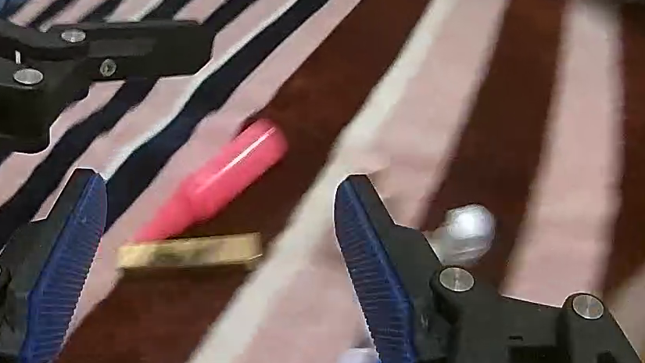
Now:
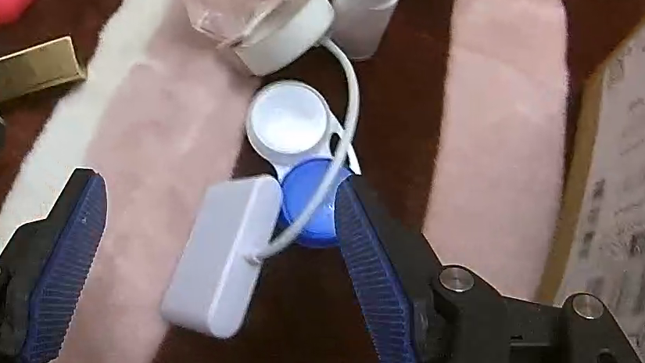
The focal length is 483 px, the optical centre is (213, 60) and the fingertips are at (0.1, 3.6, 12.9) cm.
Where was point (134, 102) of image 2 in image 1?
[294, 293]
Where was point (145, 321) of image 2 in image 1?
out of view
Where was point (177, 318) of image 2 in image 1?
out of view
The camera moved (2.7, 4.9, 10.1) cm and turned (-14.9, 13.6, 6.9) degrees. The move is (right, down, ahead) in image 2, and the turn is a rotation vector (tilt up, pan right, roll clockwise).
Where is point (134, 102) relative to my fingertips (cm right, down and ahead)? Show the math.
Match in image 1: (294, 293)
Lens distortion: too large to triangulate
Depth by eye ≈ 19.5 cm
Right of the camera = (x - centre x) × depth / focal length = (134 - 213) × 19.5 / 483 = -3.2 cm
Down from the camera = (y - centre y) × depth / focal length = (102 - 60) × 19.5 / 483 = 1.7 cm
From the fingertips = (right, down, depth) - fingertips = (-3.2, 1.7, 19.5) - (0.1, 3.6, 12.9) = (-3.3, -1.9, 6.6) cm
Would closing now pinch that exact spot? no
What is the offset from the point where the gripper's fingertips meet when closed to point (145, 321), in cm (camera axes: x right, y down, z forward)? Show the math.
Match in image 1: out of view, so can't triangulate
Depth by eye ≈ 14.5 cm
Right of the camera ≈ -2.3 cm
Down from the camera ≈ 8.8 cm
From the fingertips = (right, down, depth) - fingertips = (-2.3, 8.8, 14.5) - (0.1, 3.6, 12.9) = (-2.4, 5.2, 1.6) cm
Would closing now pinch that exact spot? no
